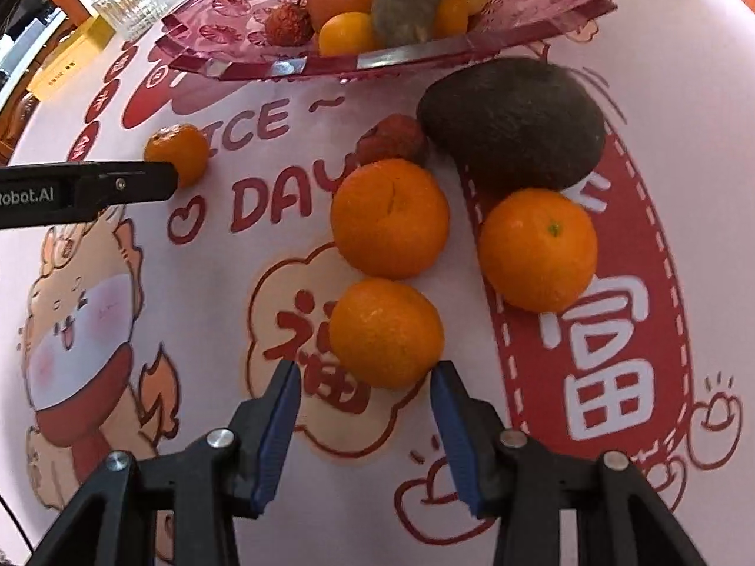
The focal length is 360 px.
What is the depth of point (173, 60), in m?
0.13
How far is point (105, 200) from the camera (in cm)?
11.0
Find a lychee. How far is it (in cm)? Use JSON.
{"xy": [396, 139], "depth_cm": 13.9}
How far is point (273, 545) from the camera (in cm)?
12.4
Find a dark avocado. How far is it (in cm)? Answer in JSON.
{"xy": [511, 123], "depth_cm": 11.1}
